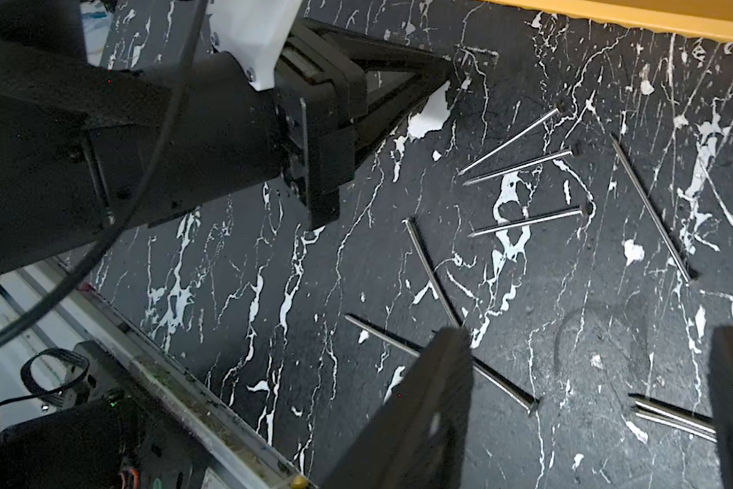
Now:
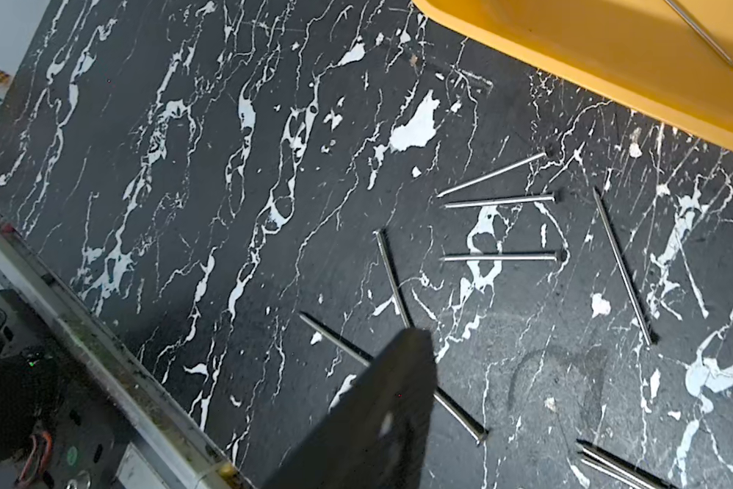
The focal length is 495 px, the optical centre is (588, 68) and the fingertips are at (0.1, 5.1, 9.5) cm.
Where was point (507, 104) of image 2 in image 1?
[514, 70]
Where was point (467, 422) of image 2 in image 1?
[516, 394]
